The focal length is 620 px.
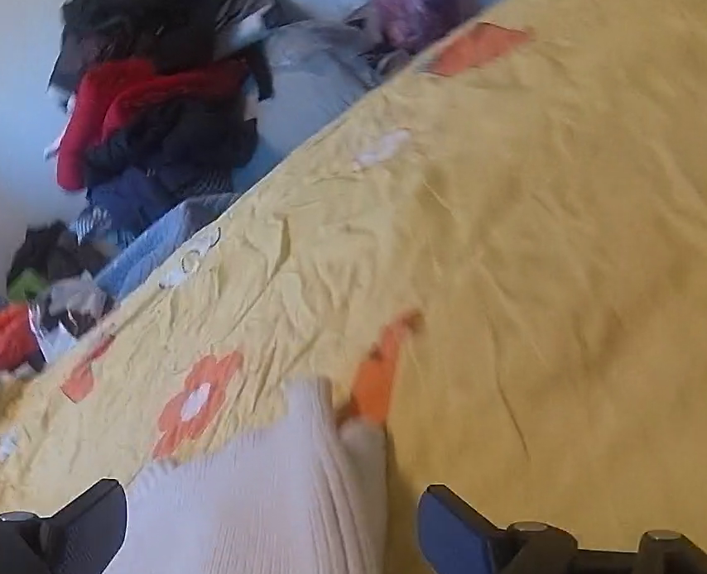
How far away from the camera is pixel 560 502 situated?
19.5 centimetres

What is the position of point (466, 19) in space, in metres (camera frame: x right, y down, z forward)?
(0.408, -0.922, 1.967)

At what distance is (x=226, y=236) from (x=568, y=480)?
1.834 ft

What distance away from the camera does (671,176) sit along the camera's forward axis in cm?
26.5

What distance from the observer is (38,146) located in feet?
8.18

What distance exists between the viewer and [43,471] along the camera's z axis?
1.879 feet

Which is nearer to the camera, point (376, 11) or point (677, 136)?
point (677, 136)

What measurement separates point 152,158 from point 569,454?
166.1 centimetres

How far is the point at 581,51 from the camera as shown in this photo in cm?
40.8

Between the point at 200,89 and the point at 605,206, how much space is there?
5.432 ft

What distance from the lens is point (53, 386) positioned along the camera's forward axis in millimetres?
799

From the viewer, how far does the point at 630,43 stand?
1.215 ft

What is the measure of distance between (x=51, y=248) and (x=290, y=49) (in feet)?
5.08

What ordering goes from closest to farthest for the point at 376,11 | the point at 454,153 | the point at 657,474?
the point at 657,474, the point at 454,153, the point at 376,11

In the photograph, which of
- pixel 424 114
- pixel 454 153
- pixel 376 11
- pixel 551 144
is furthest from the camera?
pixel 376 11

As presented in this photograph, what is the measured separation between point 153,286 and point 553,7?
580 mm

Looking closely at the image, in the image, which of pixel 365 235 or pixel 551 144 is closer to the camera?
pixel 551 144

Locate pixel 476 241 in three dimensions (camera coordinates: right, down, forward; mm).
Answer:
(69, -26, 342)

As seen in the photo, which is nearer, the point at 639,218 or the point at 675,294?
the point at 675,294

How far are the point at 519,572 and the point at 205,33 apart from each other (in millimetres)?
1953

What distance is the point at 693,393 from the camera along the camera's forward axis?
18.6cm

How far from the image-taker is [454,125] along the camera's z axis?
466 mm

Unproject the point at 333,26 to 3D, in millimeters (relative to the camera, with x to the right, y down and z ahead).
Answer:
(-44, -825, 1828)
